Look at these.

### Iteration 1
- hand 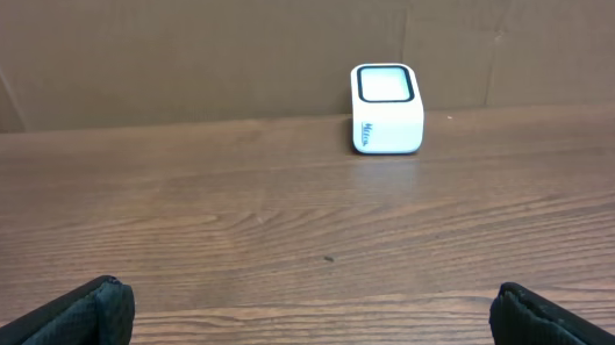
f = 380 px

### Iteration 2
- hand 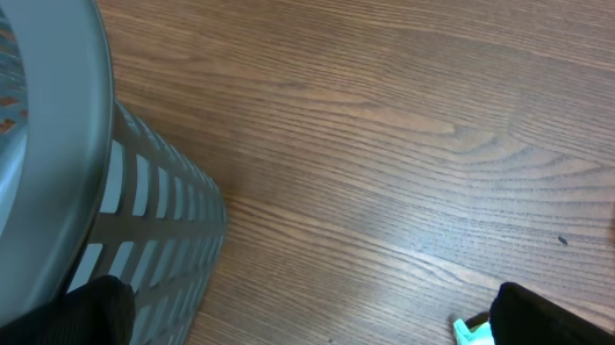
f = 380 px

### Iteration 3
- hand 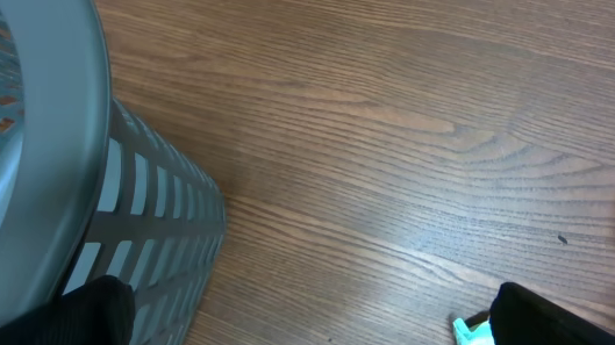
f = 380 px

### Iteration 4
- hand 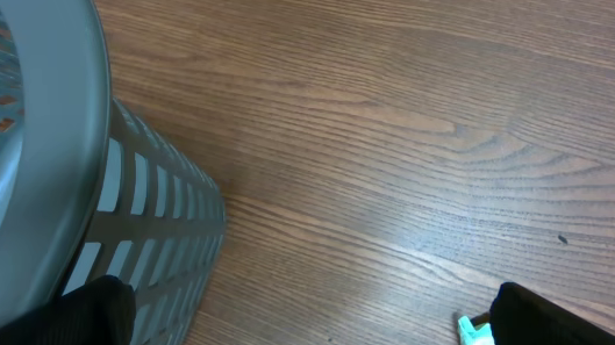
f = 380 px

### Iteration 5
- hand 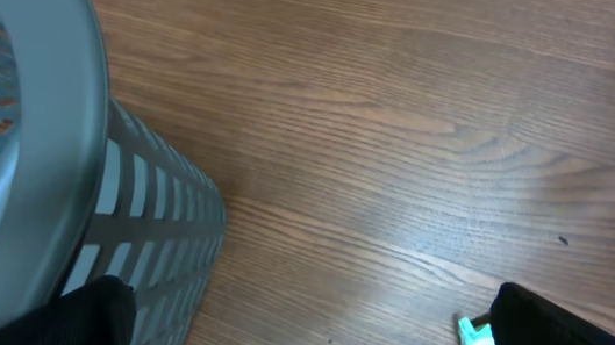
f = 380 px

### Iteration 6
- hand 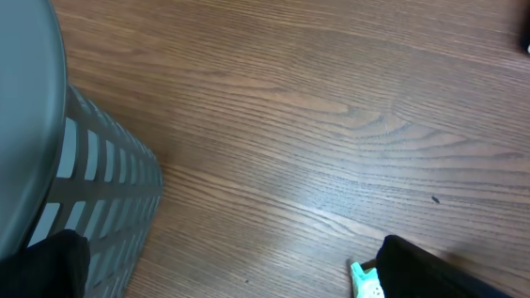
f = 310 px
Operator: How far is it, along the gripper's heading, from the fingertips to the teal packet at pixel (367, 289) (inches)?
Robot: 5.3 inches
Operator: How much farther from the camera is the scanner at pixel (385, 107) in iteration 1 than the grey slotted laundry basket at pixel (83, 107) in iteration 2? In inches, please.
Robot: 15.6 inches
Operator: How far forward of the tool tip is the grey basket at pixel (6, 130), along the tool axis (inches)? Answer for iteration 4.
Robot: 8.7 inches
